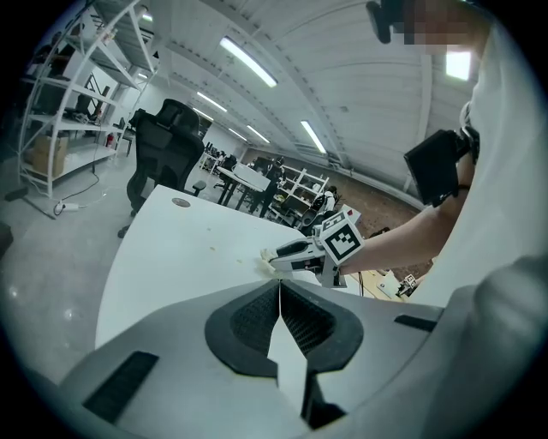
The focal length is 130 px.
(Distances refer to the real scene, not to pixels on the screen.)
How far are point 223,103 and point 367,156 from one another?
5110mm

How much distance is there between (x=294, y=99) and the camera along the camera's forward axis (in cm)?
224.8

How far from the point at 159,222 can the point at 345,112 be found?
3.091m

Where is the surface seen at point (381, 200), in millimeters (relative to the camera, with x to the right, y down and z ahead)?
(3038, -534, 3107)

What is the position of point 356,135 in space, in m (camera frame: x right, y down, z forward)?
(1.800, -1.850, 2.323)

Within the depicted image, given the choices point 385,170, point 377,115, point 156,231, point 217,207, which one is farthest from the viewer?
point 385,170

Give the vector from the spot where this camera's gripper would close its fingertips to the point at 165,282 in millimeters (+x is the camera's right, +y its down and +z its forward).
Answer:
(-154, 31, 21)

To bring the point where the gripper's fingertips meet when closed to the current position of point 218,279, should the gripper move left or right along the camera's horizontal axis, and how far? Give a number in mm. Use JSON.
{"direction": "left", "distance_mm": 102}

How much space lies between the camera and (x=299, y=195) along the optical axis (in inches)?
169.23

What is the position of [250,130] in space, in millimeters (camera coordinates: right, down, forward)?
(-1056, -3668, 4741)

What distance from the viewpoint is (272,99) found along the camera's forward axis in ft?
8.566

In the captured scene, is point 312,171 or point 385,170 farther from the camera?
point 312,171

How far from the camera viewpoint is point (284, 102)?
254.7cm

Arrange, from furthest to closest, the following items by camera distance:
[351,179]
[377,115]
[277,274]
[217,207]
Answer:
[351,179] > [377,115] > [217,207] > [277,274]

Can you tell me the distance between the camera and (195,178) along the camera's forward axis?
11.283ft

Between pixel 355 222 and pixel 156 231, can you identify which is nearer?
pixel 156 231

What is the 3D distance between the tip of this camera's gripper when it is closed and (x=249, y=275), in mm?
161

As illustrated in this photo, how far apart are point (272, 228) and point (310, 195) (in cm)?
373.5

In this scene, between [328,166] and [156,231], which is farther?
[328,166]

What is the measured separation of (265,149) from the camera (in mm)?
5136

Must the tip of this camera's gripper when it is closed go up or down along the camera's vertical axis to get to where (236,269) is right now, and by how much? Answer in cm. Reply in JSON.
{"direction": "down", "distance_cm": 4.7}

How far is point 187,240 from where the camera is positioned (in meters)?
0.229

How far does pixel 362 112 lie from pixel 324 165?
2603 millimetres

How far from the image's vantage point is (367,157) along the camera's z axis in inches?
108.56

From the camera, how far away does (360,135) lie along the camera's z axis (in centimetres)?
225.6

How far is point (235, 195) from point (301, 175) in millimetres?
2308

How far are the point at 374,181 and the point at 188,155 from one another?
4.061 meters
